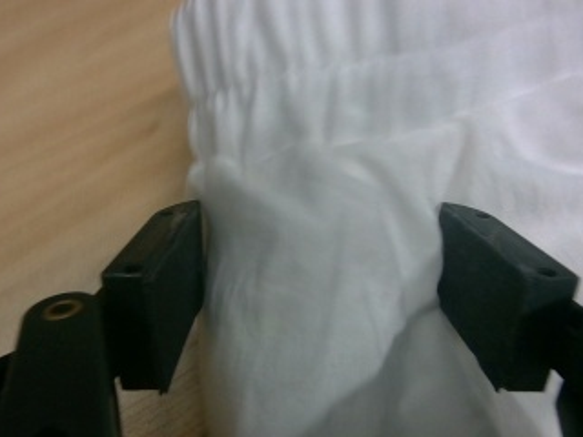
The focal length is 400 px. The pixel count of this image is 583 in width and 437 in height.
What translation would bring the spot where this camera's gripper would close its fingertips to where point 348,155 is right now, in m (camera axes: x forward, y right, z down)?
(0.006, 0.010, -0.027)

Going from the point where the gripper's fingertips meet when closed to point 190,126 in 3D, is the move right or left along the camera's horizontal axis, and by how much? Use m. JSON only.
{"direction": "left", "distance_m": 0.039}

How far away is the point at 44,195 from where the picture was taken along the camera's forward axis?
12.4cm

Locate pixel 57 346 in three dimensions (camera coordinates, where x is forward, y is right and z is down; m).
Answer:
(0.057, -0.035, 0.019)

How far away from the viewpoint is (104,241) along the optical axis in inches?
4.67

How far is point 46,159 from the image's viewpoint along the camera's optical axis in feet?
0.43

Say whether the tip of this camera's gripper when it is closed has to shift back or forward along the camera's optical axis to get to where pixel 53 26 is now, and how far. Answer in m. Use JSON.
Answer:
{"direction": "forward", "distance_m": 0.042}

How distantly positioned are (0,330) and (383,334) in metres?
0.10

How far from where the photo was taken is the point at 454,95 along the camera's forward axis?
0.13 metres

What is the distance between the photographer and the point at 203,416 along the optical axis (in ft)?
0.28

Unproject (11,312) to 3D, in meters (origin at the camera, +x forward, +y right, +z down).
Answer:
(0.109, -0.079, 0.026)

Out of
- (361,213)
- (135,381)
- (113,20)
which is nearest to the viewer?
(135,381)

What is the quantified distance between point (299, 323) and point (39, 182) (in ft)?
0.32

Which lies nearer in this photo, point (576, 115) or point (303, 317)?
point (303, 317)

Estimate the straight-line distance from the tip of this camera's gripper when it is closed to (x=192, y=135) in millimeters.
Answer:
52

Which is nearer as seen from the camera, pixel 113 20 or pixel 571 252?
pixel 571 252

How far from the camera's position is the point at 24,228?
11.9 cm

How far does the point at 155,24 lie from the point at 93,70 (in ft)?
0.10

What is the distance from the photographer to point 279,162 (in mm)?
114

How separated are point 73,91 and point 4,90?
0.03 metres

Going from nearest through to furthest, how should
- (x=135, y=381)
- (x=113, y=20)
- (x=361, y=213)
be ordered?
(x=135, y=381) → (x=361, y=213) → (x=113, y=20)

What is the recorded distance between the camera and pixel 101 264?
11.5 centimetres

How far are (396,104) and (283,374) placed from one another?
3.65 inches

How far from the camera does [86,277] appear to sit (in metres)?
0.11

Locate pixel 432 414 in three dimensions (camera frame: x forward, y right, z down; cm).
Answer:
(9.0, 3.2, 4.4)

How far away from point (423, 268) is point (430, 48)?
0.08 m

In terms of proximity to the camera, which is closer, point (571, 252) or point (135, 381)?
point (135, 381)
